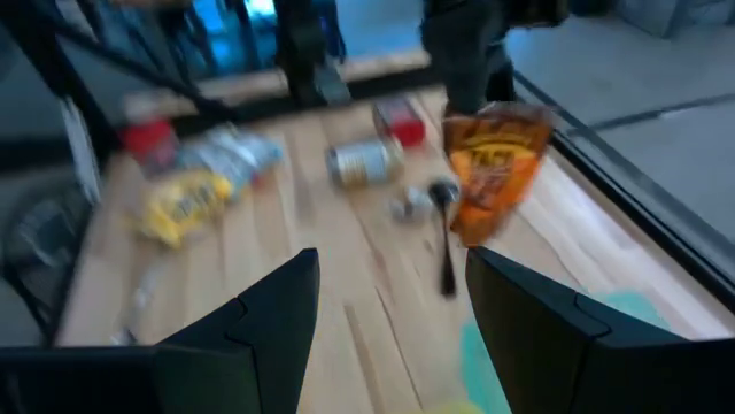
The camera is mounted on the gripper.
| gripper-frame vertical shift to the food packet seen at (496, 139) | up by 10 millimetres |
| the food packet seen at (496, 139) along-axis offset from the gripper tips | 142 millimetres |
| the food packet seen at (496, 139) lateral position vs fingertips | right by 73 millimetres |
